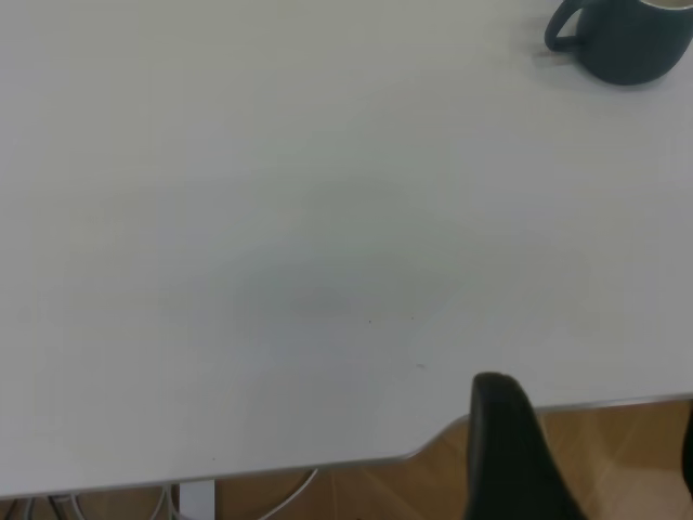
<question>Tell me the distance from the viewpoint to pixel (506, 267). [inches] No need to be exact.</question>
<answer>20 in.</answer>
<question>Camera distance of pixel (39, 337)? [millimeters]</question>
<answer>469 mm.</answer>
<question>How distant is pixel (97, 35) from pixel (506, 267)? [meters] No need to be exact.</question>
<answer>0.40 m.</answer>
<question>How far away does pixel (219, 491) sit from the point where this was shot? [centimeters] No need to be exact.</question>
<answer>144 cm.</answer>
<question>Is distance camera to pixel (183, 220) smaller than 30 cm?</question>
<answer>No.</answer>
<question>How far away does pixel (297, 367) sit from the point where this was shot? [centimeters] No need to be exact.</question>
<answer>47 cm.</answer>
